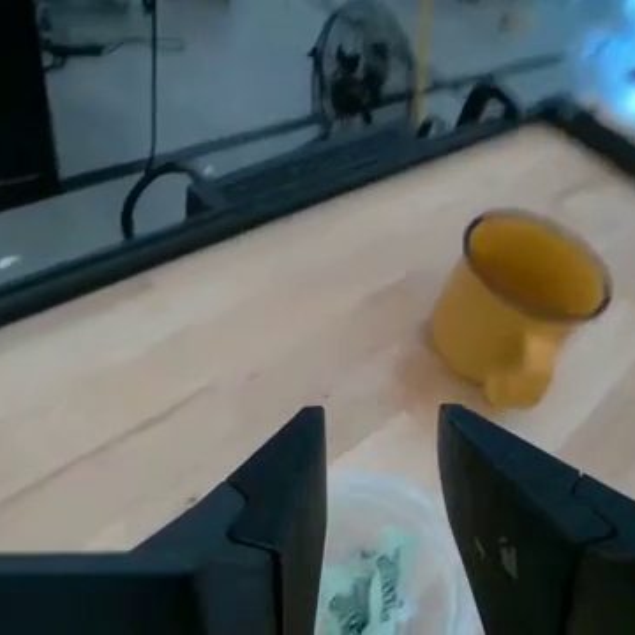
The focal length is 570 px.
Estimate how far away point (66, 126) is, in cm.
201.1
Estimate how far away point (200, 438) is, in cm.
36.6
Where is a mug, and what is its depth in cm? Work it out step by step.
Location: (535, 270)
Opposite edges: (459, 375), (564, 229)
Apparent span = sqrt((564 - 459)^2 + (375 - 229)^2) = 180 px
Physical span ≈ 14.1 cm
Distance = focal length * physical span / apparent span = 570 * 14.1 / 180 = 44.6 cm
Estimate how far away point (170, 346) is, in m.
0.409
